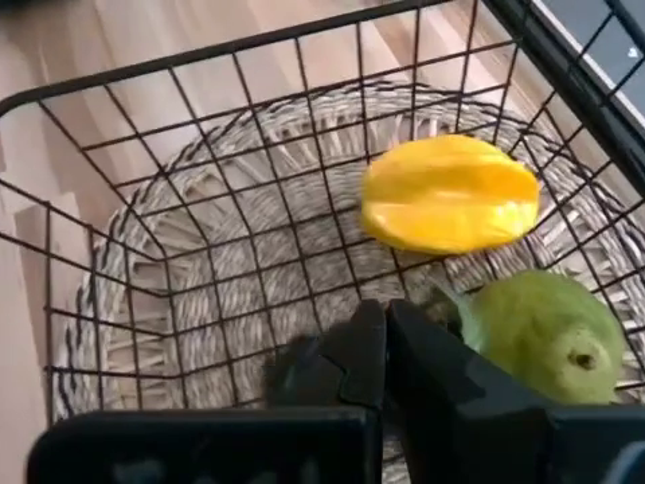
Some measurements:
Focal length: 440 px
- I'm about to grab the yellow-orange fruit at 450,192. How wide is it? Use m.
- About 0.067 m
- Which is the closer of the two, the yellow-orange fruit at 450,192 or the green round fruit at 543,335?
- The green round fruit
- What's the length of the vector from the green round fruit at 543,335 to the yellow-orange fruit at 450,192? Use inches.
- About 3.6 in
